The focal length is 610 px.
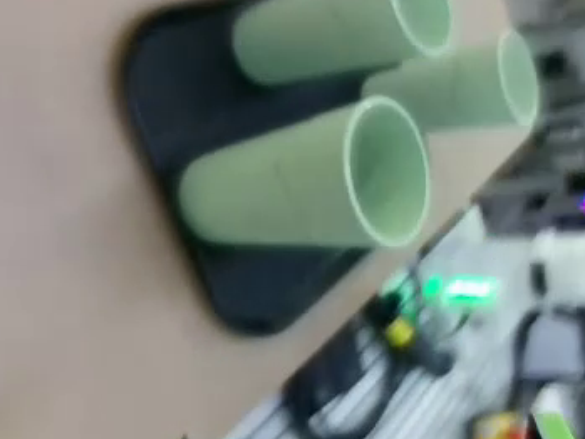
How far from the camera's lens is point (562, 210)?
272.1 cm

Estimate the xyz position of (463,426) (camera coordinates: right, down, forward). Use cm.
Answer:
(29.9, 36.6, 100.7)

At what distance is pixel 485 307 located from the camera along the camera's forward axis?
36.31 inches

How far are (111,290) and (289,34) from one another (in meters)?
0.221

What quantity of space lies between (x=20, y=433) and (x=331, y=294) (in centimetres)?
29.5

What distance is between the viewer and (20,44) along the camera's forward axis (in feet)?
1.123

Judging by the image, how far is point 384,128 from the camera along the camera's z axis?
37.2 centimetres

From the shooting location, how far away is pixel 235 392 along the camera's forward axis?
1.495ft

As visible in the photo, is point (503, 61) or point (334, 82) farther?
point (334, 82)

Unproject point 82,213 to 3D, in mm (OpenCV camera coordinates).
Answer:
(-133, -4, 374)

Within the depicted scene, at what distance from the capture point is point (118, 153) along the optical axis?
39.4cm

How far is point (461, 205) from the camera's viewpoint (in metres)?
0.731

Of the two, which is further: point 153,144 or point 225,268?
point 225,268

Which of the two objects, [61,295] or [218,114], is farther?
[218,114]

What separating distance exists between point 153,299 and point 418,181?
19.4cm

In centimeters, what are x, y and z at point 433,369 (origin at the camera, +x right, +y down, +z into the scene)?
(20.5, 22.0, 86.2)

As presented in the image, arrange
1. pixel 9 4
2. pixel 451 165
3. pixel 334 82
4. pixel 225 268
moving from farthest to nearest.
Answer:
1. pixel 451 165
2. pixel 334 82
3. pixel 225 268
4. pixel 9 4

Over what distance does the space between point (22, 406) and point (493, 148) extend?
69.0 cm

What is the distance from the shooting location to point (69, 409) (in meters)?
0.357

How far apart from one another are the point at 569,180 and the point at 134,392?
7.225 ft

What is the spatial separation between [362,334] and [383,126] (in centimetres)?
49.4

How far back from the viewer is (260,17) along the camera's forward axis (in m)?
0.458

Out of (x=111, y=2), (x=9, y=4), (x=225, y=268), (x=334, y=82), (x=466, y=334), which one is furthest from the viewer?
(x=466, y=334)
